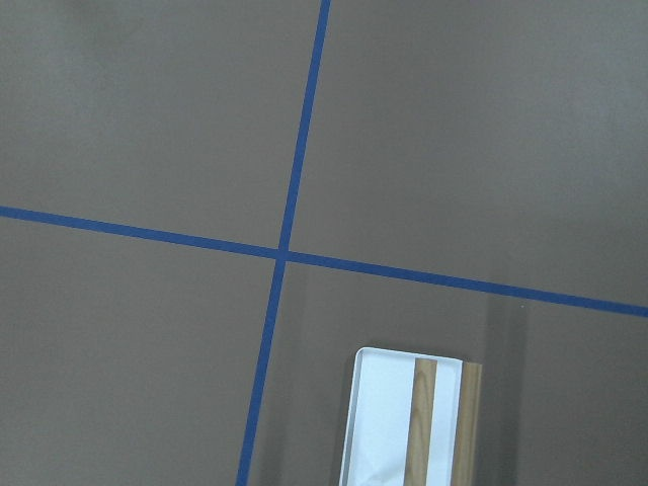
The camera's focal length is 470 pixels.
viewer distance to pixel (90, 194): 46.8 centimetres
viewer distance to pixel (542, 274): 47.2 centimetres
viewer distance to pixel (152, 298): 45.3 centimetres
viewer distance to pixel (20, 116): 48.0 centimetres
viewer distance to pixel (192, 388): 44.0 centimetres
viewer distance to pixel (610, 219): 48.5 centimetres
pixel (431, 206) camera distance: 48.1 centimetres
